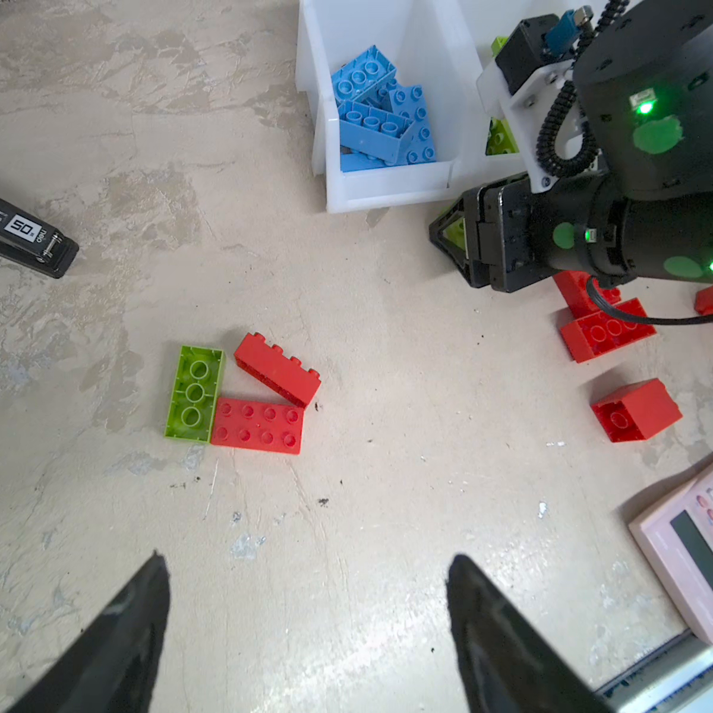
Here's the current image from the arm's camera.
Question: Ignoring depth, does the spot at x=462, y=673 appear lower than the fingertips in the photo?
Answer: yes

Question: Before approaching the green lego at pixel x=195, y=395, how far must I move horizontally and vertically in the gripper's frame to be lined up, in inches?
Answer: left 3.1 inches, down 2.9 inches

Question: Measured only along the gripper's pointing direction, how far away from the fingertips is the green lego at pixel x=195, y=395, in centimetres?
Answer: approx. 18.6 centimetres

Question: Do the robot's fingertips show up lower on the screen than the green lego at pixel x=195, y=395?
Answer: yes

